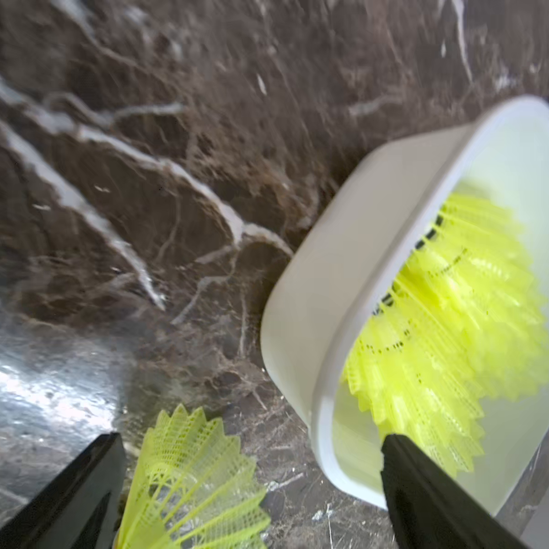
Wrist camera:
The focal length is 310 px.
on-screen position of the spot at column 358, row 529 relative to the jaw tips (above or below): below
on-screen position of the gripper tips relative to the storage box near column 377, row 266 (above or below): below
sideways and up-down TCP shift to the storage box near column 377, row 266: 4.1 cm right and 4.5 cm up
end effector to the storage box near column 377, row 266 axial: 2.8 cm
